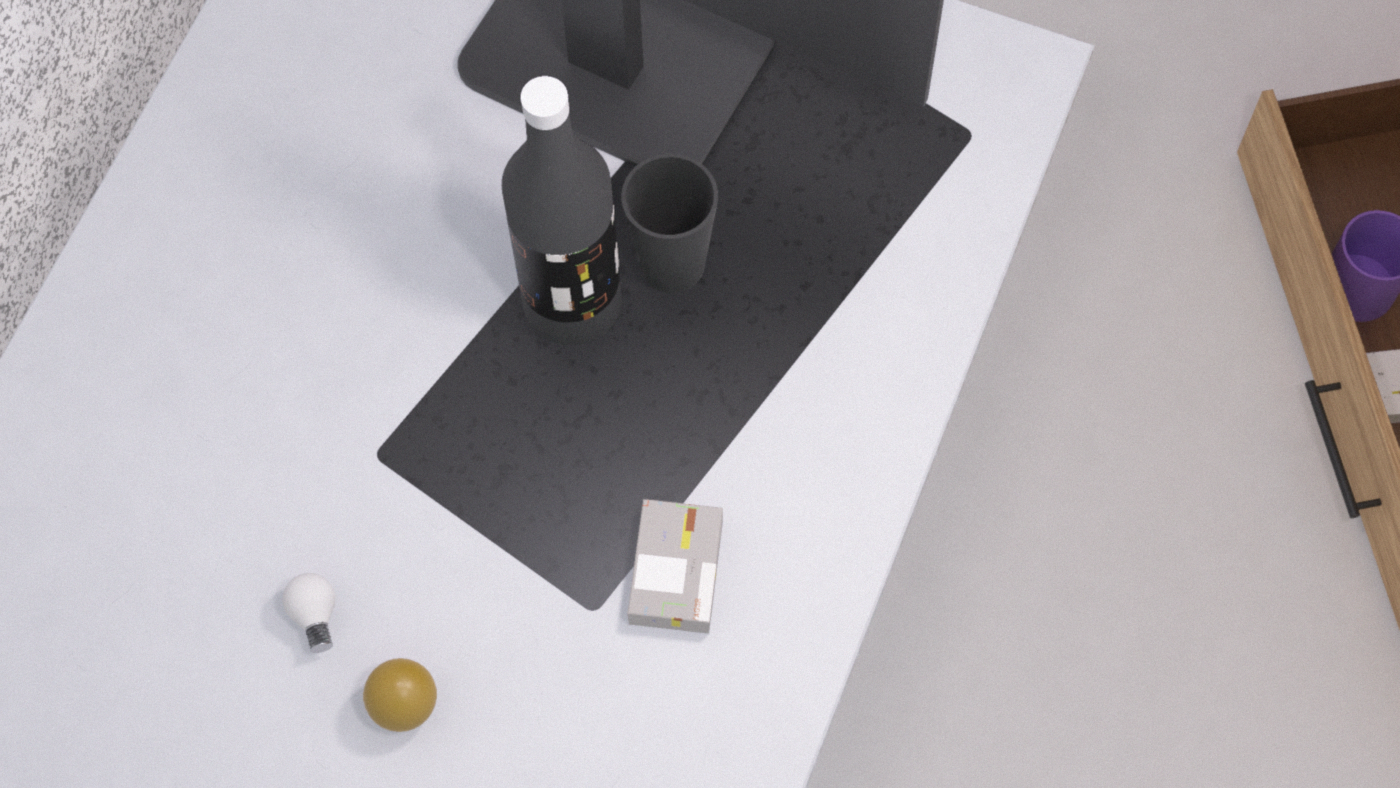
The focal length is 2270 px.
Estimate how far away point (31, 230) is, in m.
1.888
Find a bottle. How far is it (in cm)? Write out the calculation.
Pixel: (561, 223)
Opposite edges: (507, 219), (612, 201)
Span in pixels = sqrt((612 - 507)^2 + (219 - 201)^2) = 107 px
Real span: about 7.3 cm
Distance = focal length * real span / span in pixels = 2270 * 7.3 / 107 = 154.9 cm
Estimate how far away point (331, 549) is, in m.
1.667
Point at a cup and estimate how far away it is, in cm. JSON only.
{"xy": [670, 209], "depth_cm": 172.9}
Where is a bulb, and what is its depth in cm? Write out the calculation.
Pixel: (311, 608)
Opposite edges: (308, 573), (308, 641)
Span in pixels = 641 - 573 = 68 px
Real span: about 4.8 cm
Distance = focal length * real span / span in pixels = 2270 * 4.8 / 68 = 160.2 cm
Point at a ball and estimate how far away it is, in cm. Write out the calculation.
Pixel: (400, 695)
Opposite edges: (374, 669), (425, 720)
Span in pixels = sqrt((425 - 374)^2 + (720 - 669)^2) = 72 px
Real span: about 5.0 cm
Distance = focal length * real span / span in pixels = 2270 * 5.0 / 72 = 157.6 cm
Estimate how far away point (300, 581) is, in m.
1.620
